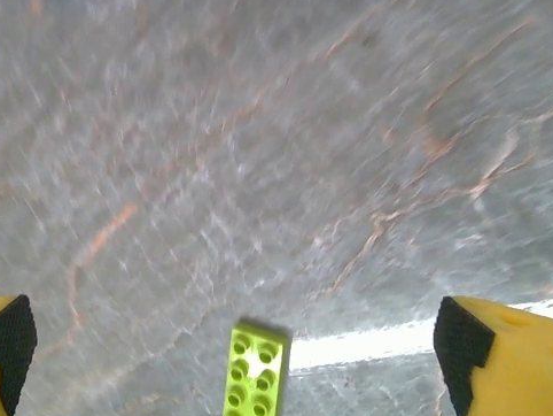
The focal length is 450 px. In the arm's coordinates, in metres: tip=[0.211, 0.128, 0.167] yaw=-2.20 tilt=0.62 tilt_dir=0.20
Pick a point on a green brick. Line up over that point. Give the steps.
Green brick: pixel (258, 349)
Going straight down, the gripper lands at: (373, 202)
Offset right in the picture ~ -0.060 m
Offset up in the picture ~ -0.088 m
Picture right, in the arm's axes = (cos(yaw), sin(yaw)) = (cos(-2.20), sin(-2.20)) = (-0.589, -0.808)
Picture up, in the arm's axes = (-sin(yaw), cos(yaw)) = (0.808, -0.589)
Move = offset right * picture right + offset up * picture up = -0.060 * (-0.589, -0.808) + (-0.088) * (0.808, -0.589) = (-0.036, 0.100) m
New position = tip + move = (0.211, 0.128) + (-0.036, 0.100) = (0.175, 0.228) m
Distance to move = sqrt((-0.036)**2 + 0.100**2) = 0.106 m
Lined up to begin with (within 0.02 m)? 0.106 >= 0.02, so no
